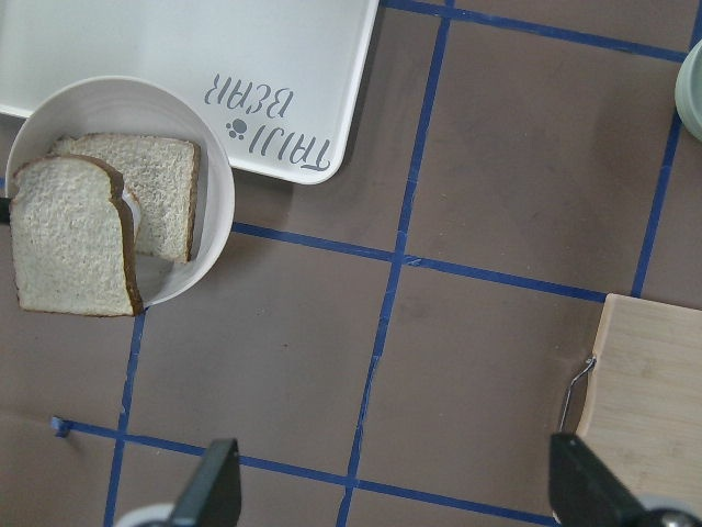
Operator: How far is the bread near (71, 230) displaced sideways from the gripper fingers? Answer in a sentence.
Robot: Seen from the wrist camera, the bread near (71, 230) is offset from the fingertips by 237 millimeters to the left.
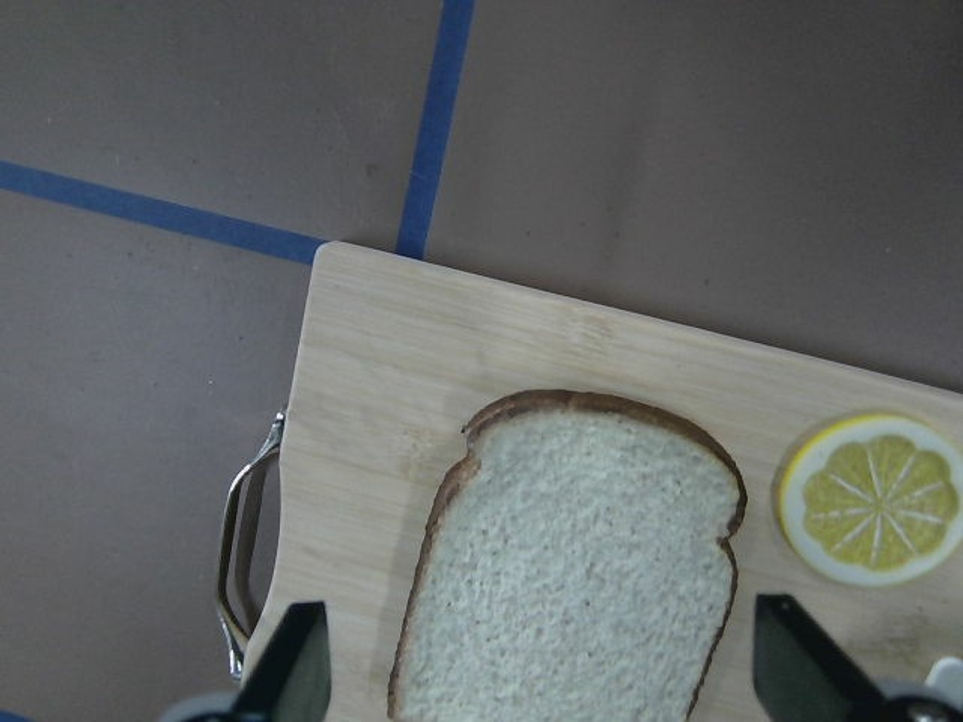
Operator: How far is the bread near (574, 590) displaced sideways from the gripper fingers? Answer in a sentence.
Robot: Seen from the wrist camera, the bread near (574, 590) is offset from the fingertips by 17 millimeters to the right.
